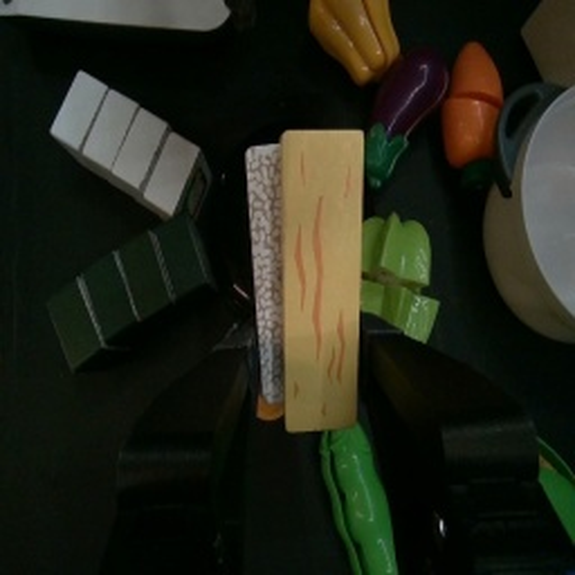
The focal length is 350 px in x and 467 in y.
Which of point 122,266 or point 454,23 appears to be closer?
point 122,266

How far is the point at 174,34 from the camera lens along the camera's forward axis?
24.3cm

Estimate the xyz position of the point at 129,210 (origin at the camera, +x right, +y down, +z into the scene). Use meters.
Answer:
(-0.110, -0.039, 0.241)

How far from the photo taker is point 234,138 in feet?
0.830

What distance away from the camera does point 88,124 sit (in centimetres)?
21.3

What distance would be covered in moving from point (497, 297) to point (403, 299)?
86 millimetres

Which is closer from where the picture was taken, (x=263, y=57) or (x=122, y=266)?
(x=122, y=266)

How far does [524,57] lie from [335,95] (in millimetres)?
147

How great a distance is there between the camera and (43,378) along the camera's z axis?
0.739 feet

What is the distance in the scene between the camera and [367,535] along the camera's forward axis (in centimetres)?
19.6

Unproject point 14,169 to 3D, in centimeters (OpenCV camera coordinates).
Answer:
(-19.4, -6.1, 24.6)

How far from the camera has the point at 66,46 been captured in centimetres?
26.2

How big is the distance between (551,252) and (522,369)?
6.2 centimetres

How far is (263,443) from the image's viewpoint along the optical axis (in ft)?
0.730

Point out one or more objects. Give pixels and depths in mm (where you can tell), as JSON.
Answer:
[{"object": "purple eggplant", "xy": [407, 99], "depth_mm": 230}, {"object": "dark green segmented block", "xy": [129, 297], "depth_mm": 191}, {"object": "egg sushi", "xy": [313, 275]}, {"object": "white bowl", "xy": [544, 203], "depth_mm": 216}, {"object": "white segmented block", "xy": [131, 140], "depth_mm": 212}]

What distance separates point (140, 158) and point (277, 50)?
0.407 feet

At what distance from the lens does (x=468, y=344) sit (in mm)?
235
